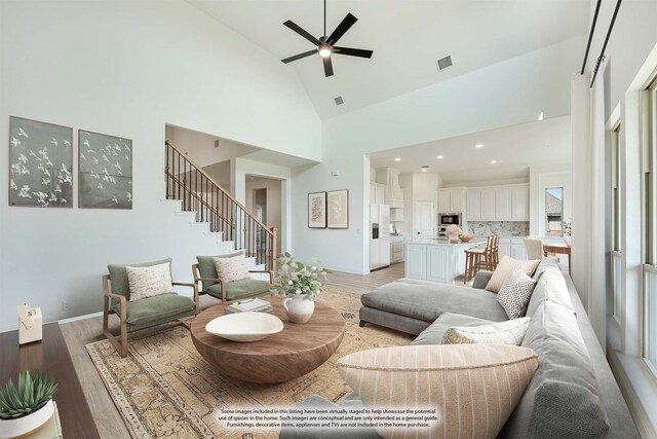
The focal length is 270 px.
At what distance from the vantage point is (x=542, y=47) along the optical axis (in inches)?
158

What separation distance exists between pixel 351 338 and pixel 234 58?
16.6ft

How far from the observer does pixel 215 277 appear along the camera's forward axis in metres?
3.63

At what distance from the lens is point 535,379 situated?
2.54ft

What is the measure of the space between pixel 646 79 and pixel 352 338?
2851 millimetres

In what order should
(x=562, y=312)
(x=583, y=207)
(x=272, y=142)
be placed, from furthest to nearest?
(x=272, y=142), (x=583, y=207), (x=562, y=312)

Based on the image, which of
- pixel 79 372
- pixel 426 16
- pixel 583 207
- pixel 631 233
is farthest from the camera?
pixel 426 16

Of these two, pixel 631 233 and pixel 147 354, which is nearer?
pixel 631 233

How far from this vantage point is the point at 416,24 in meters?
4.31

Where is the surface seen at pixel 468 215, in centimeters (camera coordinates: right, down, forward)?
(434, -13, 851)

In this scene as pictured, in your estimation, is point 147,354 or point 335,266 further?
point 335,266

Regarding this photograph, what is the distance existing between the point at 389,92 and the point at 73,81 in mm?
4912

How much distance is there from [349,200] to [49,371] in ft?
17.8

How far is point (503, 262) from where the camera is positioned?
9.92 feet

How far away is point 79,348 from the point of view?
2.63 m

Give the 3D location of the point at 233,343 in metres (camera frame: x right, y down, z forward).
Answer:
(-0.65, 0.85, 1.88)

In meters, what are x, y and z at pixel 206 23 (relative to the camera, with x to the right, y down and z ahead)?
(-2.01, -3.25, 4.55)

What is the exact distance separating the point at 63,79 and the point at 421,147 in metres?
5.56

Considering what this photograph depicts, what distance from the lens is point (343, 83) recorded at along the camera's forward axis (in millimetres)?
5746

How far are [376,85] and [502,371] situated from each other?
5647mm

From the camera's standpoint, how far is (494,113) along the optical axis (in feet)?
14.7

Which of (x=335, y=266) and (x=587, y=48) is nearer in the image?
(x=587, y=48)

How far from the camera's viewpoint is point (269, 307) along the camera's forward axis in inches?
98.2
